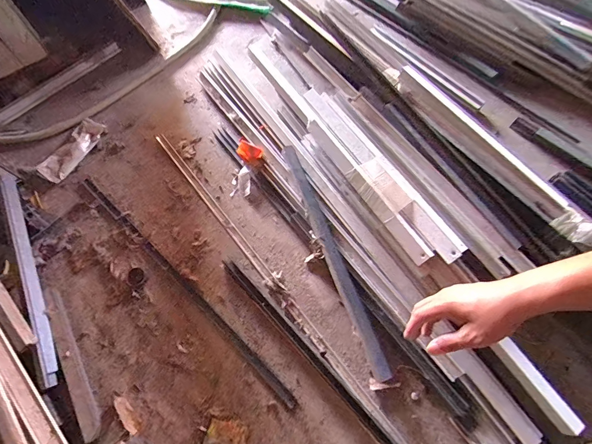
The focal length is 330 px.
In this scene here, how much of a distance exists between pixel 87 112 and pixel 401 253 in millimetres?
868

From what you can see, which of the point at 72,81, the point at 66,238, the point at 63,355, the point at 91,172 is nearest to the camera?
the point at 63,355

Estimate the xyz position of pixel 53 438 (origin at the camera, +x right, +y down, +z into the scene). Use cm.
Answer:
(-33.5, 29.9, 46.2)

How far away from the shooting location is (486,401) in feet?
1.908

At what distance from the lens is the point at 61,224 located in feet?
2.481

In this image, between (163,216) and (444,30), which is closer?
(163,216)

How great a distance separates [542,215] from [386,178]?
0.984 ft

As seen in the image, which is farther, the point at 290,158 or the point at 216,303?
the point at 290,158

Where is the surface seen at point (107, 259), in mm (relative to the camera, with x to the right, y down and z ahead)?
(-402, 81, 712)

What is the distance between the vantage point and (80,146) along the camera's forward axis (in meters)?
0.841

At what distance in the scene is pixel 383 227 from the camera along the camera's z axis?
0.631 metres

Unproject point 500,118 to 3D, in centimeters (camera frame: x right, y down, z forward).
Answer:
(55.5, -28.1, 90.6)

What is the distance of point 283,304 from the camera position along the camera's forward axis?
0.674 metres

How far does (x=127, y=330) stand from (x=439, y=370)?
1.940 feet

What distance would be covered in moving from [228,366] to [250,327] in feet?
0.263

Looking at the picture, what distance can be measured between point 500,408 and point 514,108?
2.463 ft

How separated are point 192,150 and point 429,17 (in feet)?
2.695

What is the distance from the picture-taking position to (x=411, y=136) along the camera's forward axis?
2.315ft

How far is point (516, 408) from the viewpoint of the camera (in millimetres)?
566

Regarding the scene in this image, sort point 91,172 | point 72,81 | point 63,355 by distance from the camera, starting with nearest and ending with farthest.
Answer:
point 63,355
point 91,172
point 72,81

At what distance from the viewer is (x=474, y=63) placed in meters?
0.959

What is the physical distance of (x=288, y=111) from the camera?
880 millimetres

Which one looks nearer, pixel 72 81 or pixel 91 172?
pixel 91 172
